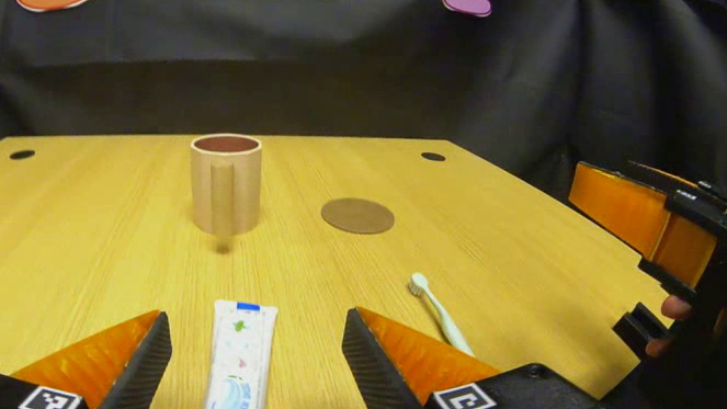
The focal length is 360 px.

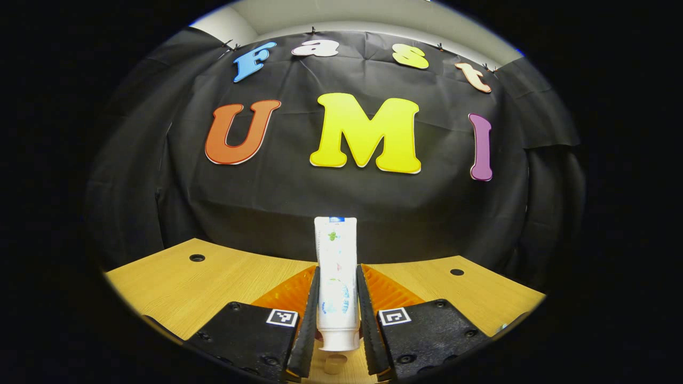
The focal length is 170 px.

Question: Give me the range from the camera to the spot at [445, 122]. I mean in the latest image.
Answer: Estimated at 51.1 centimetres.

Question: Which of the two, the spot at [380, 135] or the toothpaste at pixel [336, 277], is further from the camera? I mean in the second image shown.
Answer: The spot at [380, 135], by depth.

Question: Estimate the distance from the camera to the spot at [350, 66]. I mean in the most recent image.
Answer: Looks like 52.3 centimetres.

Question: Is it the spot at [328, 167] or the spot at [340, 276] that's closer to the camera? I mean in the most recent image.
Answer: The nearer one is the spot at [340, 276].

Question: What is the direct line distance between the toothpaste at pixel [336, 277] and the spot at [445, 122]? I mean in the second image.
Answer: It's about 69.6 centimetres.

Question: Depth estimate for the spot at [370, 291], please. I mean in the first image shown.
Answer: The camera is 28.9 centimetres from the spot at [370, 291].

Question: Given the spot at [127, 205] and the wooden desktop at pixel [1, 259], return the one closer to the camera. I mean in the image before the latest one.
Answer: The wooden desktop at pixel [1, 259] is in front.

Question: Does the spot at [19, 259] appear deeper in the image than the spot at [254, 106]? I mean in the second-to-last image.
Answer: no

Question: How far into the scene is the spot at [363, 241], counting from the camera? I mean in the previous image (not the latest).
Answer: 36.0 centimetres, roughly.

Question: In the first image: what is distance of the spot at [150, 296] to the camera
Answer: I'd estimate 22.4 centimetres.

